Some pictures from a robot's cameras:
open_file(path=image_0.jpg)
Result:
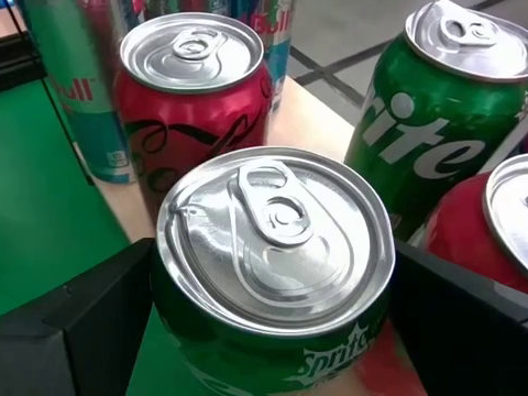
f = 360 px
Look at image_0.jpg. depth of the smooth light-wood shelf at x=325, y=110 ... 31.0 centimeters
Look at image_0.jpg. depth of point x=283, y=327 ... 7.6 centimeters
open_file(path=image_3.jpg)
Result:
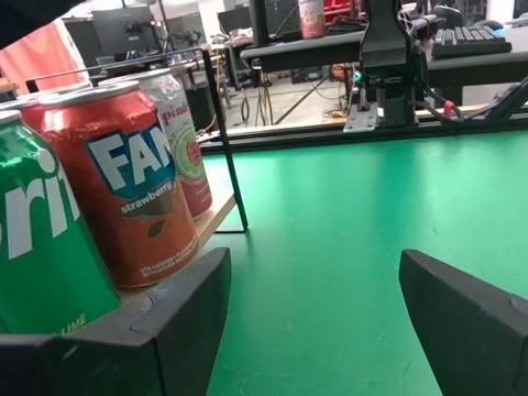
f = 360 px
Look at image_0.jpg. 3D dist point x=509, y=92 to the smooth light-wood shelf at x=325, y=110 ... 17.5 centimeters
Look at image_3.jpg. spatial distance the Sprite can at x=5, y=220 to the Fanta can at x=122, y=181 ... 7.0 centimeters
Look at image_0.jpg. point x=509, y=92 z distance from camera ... 14.4 centimeters
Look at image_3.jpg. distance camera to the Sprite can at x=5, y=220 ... 13.9 centimeters
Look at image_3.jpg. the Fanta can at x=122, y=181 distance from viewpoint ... 20.4 centimeters
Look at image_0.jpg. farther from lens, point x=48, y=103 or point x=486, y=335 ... point x=48, y=103
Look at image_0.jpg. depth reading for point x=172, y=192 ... 9.2 centimeters
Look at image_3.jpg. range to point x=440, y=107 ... 56.2 centimeters
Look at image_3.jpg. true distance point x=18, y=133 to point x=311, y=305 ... 19.9 centimeters
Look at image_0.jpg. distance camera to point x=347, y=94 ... 170.6 centimeters
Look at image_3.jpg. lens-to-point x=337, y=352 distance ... 21.2 centimeters
